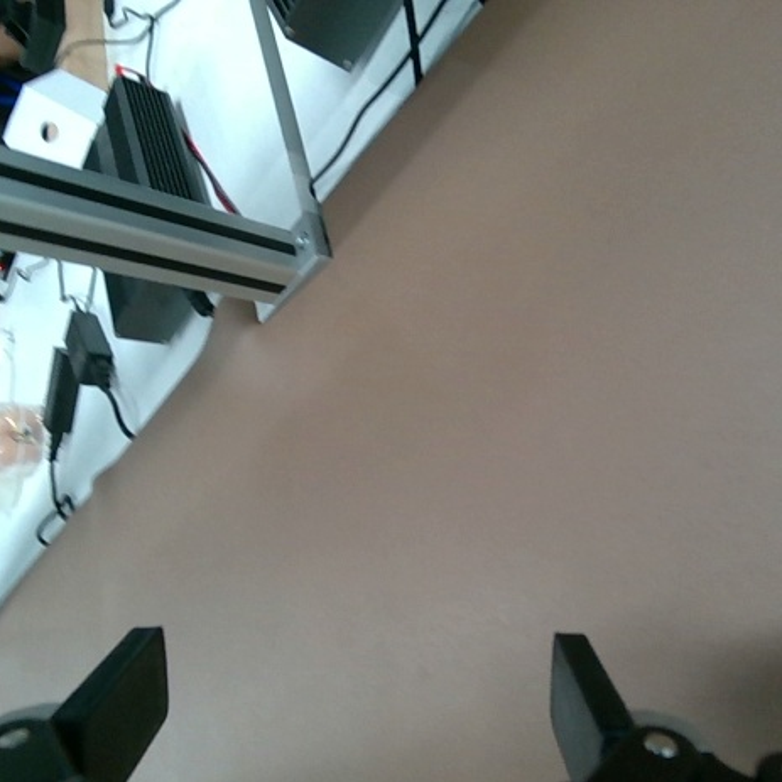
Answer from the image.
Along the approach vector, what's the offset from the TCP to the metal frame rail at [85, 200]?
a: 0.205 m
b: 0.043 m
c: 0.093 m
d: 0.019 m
a
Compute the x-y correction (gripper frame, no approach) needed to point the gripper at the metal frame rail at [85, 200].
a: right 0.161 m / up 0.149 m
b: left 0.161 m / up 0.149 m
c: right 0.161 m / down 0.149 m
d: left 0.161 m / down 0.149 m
b
